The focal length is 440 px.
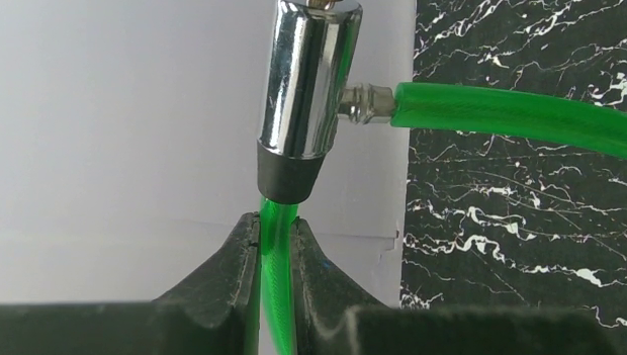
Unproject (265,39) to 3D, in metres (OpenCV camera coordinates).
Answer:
(-0.082, -0.234, 0.737)

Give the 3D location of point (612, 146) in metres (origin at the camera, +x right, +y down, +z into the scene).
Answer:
(0.083, -0.009, 0.127)

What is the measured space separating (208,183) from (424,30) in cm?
46.2

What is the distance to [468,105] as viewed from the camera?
0.120 meters

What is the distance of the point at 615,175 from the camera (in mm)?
447

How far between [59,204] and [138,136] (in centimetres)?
15.7

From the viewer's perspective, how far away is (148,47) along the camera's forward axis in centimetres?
67.3

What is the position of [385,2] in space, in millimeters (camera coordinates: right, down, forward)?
(134, -326, 821)

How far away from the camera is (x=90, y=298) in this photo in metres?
0.654

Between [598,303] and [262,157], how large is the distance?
46.2cm

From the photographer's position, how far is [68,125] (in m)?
0.638

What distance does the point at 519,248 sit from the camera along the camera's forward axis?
553mm

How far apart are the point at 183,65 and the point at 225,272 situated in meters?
0.661

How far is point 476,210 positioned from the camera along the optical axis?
62.6cm

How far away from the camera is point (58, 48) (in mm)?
629

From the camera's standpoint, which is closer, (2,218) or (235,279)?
(235,279)

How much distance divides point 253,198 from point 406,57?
0.392m

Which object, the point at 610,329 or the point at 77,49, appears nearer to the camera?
the point at 610,329

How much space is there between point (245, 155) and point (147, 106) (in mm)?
175

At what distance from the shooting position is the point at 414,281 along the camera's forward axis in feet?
2.484

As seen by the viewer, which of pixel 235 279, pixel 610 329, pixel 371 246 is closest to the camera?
pixel 235 279

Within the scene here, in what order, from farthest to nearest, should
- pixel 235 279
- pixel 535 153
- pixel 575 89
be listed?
pixel 535 153 → pixel 575 89 → pixel 235 279
